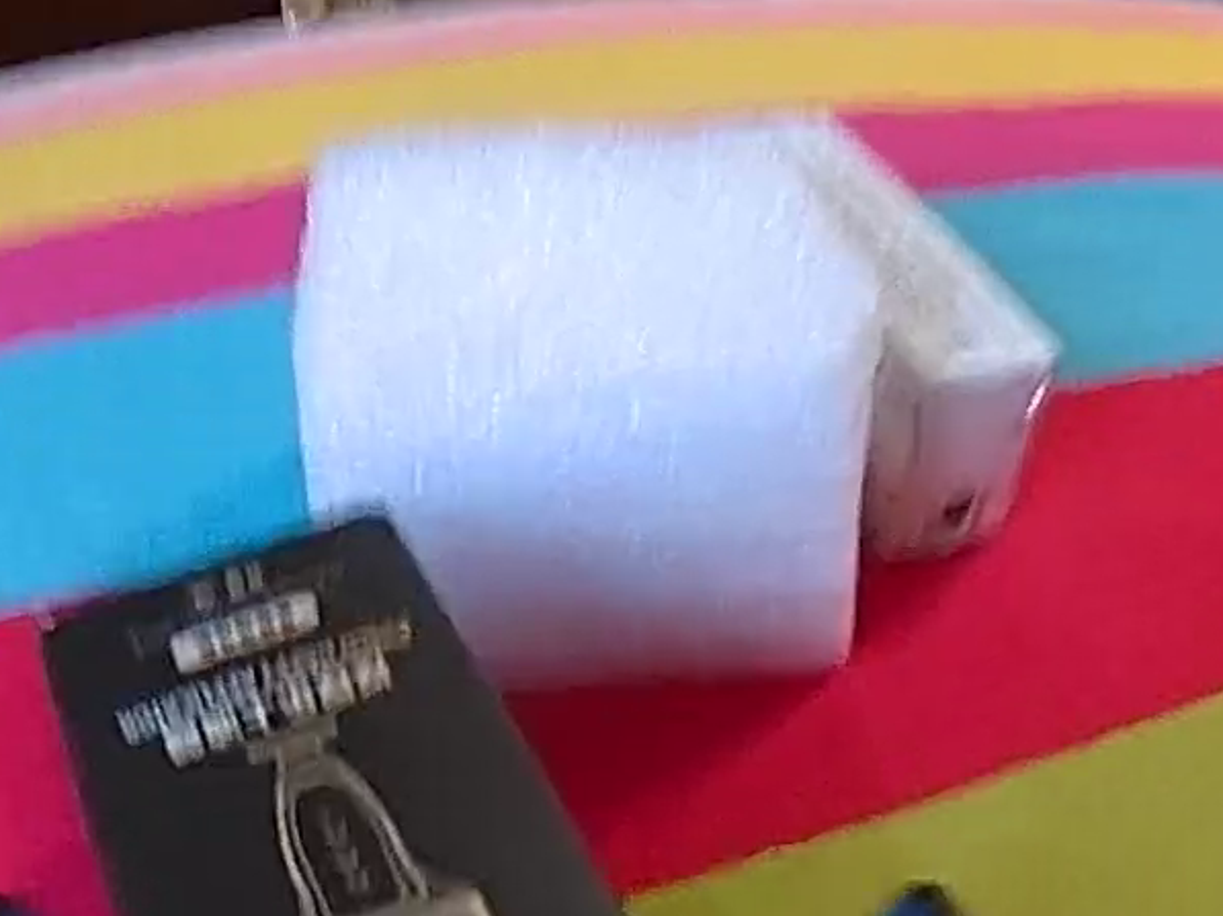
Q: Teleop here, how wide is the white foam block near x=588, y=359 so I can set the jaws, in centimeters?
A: 6.3 cm.
